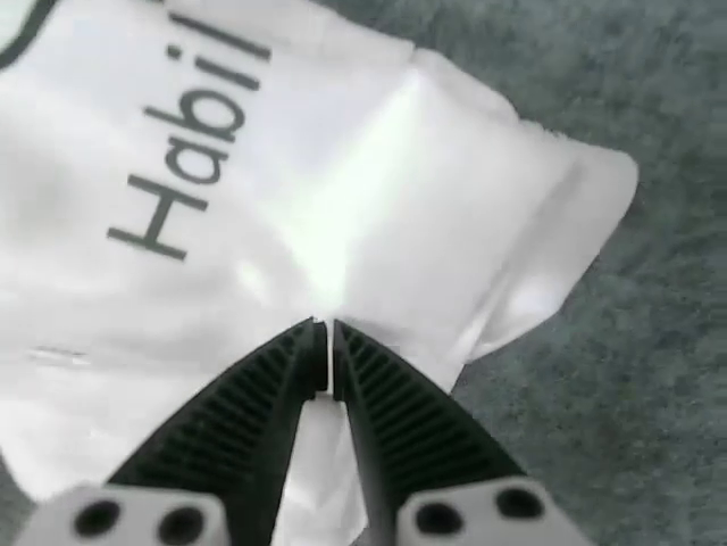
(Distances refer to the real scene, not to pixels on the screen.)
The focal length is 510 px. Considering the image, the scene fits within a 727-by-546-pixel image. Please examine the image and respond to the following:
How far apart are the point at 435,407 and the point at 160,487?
0.164ft

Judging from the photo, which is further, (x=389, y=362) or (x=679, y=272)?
(x=679, y=272)

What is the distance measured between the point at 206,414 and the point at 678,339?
0.141 meters

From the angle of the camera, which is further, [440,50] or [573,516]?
[573,516]

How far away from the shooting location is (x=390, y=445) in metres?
0.091

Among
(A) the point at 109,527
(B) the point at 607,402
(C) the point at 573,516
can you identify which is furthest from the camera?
(C) the point at 573,516

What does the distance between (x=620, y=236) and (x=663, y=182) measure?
0.68 inches

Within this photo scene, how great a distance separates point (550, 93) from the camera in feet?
0.409

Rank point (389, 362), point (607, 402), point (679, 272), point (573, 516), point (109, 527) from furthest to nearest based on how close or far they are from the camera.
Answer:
point (573, 516) > point (607, 402) > point (679, 272) > point (389, 362) > point (109, 527)

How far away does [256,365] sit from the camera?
0.113m

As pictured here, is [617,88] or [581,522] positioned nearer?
[617,88]

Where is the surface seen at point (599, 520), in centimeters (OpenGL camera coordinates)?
(9.7, -10.1, -20.7)

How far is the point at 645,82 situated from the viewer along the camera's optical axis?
0.398 ft

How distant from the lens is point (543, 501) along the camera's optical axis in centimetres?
7.5

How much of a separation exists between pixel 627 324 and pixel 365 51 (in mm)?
111

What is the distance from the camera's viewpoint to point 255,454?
0.089 m

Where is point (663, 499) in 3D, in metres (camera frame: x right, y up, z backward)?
(0.118, -0.089, -0.198)

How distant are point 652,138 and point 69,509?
14.2 centimetres

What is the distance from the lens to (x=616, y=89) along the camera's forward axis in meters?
0.123

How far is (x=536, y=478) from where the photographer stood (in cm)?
19.7

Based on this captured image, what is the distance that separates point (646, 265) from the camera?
0.480ft

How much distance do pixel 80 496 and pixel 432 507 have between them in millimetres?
50

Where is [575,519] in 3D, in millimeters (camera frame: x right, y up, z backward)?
(88, -101, -208)
